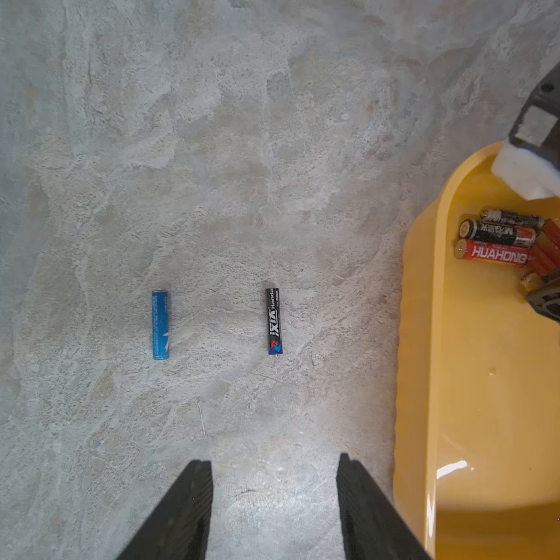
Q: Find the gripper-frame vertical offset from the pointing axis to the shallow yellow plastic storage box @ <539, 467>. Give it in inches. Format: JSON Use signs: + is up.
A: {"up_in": -4.5}
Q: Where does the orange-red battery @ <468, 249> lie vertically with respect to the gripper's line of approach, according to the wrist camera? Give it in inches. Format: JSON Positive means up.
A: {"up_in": 0.5}
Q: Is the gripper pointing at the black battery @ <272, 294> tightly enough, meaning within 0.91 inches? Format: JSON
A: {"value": true}
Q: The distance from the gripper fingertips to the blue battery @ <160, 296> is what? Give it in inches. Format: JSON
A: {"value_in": 5.5}
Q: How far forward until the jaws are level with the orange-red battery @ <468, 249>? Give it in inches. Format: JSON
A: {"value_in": 5.6}
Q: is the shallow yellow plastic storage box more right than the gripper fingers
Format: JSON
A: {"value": true}
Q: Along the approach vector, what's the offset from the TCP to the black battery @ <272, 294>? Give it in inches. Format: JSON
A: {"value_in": 4.9}
